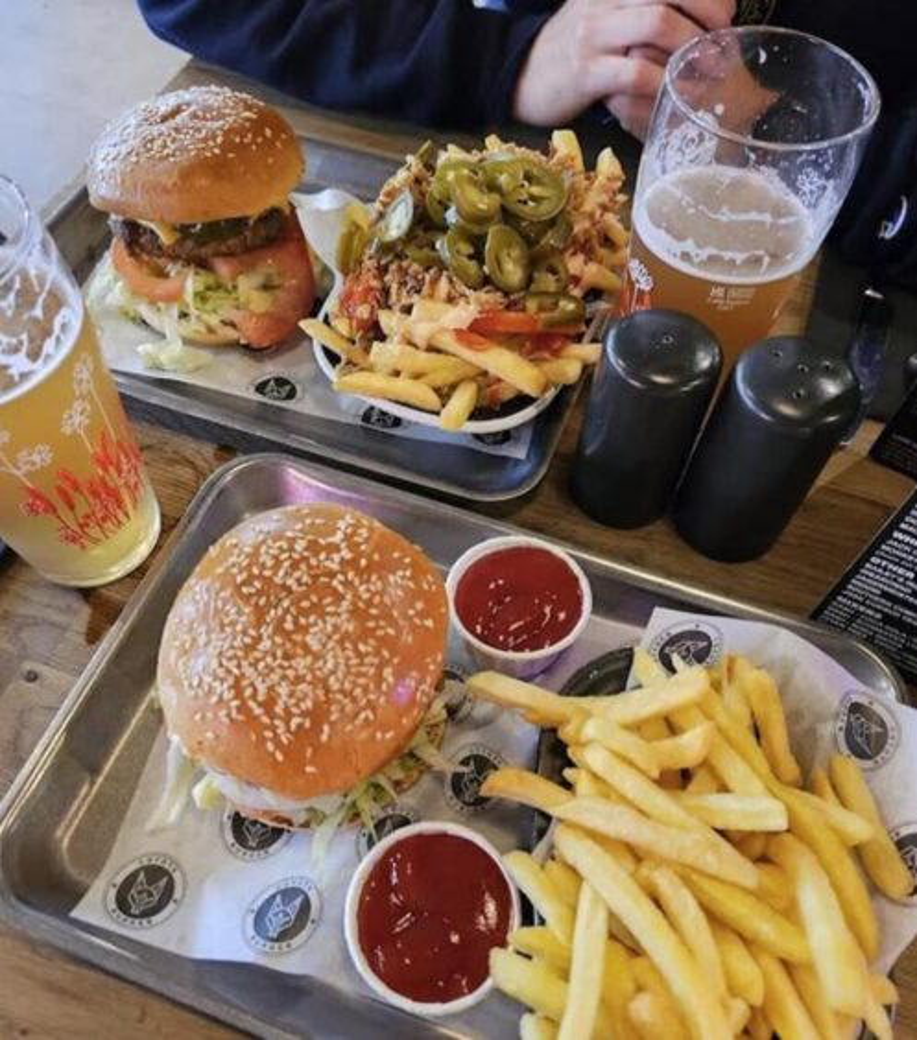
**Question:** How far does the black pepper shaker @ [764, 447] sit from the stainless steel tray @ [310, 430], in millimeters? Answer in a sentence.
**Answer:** A straight line from the stainless steel tray @ [310, 430] to the black pepper shaker @ [764, 447] would be 206 mm long.

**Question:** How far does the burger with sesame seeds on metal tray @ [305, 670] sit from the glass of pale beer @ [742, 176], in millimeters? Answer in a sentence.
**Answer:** A straight line from the glass of pale beer @ [742, 176] to the burger with sesame seeds on metal tray @ [305, 670] would be 261 mm long.

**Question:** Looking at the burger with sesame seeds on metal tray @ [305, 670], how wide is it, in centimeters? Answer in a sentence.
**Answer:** A grasp on the burger with sesame seeds on metal tray @ [305, 670] requires a jaw opening of about 11 cm.

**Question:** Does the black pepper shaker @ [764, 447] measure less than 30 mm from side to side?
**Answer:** No

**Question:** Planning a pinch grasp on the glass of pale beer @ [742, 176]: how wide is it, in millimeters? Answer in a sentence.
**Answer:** The glass of pale beer @ [742, 176] is roughly 78 mm across.

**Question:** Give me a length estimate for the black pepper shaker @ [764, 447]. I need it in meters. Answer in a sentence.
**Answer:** The estimate for the length of the black pepper shaker @ [764, 447] is 0.09 m.

